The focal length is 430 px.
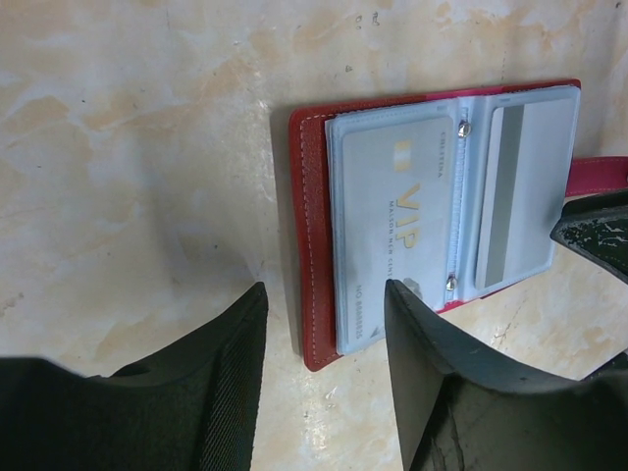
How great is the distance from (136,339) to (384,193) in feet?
0.32

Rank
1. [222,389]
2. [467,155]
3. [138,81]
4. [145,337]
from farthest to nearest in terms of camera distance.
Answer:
1. [467,155]
2. [145,337]
3. [138,81]
4. [222,389]

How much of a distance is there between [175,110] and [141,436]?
9.6 centimetres

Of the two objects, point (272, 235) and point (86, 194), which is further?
point (272, 235)

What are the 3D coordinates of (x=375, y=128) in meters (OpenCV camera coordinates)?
(0.021, -0.037, 0.144)

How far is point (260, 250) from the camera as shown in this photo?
5.97 inches

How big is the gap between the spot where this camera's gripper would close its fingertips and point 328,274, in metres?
0.01

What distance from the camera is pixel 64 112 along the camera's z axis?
111 millimetres

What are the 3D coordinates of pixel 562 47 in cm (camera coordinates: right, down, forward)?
(11.6, -8.7, 19.1)

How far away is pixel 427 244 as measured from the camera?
0.578 ft

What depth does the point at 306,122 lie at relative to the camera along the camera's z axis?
0.14 meters

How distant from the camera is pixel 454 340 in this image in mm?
90

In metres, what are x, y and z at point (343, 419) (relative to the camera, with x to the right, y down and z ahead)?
(0.014, 0.088, 0.202)

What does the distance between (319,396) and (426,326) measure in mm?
107

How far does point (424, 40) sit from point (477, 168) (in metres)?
0.06

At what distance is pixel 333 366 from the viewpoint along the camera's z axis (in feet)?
0.61

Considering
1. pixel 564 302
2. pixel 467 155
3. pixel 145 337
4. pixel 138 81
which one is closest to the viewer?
pixel 138 81

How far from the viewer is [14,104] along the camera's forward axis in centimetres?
10.6

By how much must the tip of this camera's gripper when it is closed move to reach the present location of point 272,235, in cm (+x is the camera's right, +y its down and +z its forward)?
(-2.0, -1.9, 0.3)

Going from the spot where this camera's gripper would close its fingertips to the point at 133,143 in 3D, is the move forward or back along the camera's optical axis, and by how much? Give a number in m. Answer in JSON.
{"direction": "back", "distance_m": 0.028}

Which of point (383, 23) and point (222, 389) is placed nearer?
point (222, 389)

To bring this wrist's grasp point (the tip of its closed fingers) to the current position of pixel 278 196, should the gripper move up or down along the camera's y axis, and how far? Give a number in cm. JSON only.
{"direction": "up", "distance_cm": 3.3}

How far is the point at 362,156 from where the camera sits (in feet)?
0.48

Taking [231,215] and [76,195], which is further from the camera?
[231,215]

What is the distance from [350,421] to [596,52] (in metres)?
0.22

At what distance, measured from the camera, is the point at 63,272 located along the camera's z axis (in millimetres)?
124

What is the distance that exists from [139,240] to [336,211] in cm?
6.4
